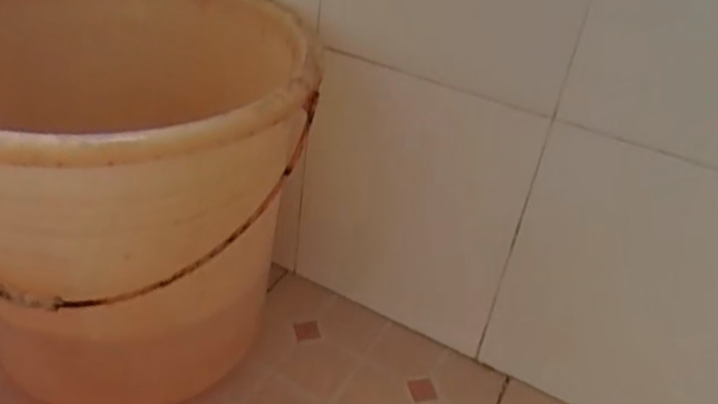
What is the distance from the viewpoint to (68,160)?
1.343ft

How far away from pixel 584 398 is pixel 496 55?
373 mm

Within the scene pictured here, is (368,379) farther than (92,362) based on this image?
Yes

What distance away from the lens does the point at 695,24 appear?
512mm

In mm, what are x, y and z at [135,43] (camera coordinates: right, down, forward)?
(-243, -171, 702)

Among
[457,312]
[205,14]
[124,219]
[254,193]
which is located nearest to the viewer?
[124,219]

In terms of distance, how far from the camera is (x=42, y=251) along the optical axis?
47.6cm

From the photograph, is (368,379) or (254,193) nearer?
(254,193)

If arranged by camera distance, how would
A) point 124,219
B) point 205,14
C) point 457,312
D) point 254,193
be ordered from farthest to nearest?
point 457,312, point 205,14, point 254,193, point 124,219

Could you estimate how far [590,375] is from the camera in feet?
2.33

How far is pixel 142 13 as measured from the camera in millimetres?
685

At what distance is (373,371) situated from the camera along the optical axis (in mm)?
729

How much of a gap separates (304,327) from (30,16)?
45.0 centimetres

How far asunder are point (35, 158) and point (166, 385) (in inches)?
11.34

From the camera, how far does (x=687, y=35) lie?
1.709 ft

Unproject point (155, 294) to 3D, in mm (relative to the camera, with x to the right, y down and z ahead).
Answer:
(-157, 71, 501)

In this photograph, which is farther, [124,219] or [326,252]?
[326,252]

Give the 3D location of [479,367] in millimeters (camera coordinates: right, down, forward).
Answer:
(135, 187, 757)

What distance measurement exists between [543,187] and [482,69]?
0.423ft

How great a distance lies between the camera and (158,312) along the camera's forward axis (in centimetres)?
51.8

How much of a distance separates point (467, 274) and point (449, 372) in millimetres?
130

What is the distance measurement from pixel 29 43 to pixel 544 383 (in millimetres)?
660

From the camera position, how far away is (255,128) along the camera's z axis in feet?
1.52
